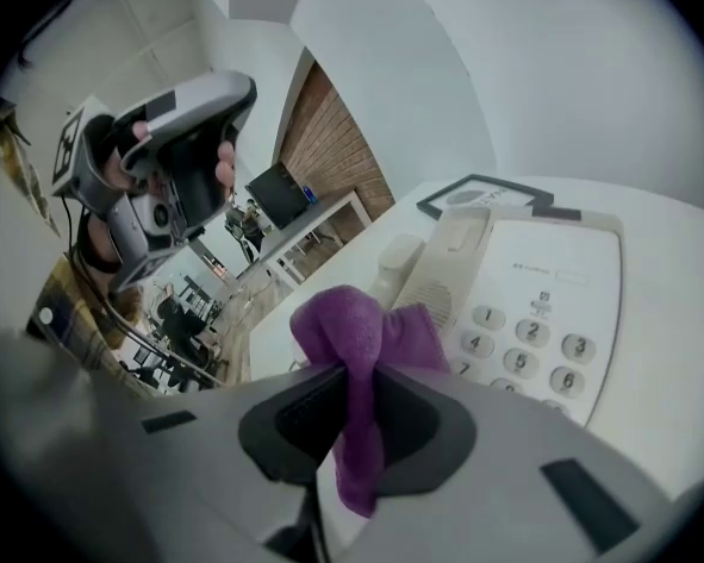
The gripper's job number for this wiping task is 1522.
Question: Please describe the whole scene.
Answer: A gripper holds a purple cloth next to a pale desk phone on a white table, with a dark-framed item lying behind the phone. On the left, a hand grips a grey and black handheld device, and a plaid sleeve is visible. Further back are a desk with a dark monitor, a brick-patterned wall and people in the room.

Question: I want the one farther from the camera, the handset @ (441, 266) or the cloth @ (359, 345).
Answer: the handset

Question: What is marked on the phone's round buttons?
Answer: They are marked with dark digits, such as 1, 2 and 3.

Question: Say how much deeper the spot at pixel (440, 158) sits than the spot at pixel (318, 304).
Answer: approximately 251 mm

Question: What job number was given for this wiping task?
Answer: Job number 1522.

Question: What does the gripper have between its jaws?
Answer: It is holding a piece of purple fabric.

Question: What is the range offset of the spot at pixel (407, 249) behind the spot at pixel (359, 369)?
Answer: approximately 104 mm

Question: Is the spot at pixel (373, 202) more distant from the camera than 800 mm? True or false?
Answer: true

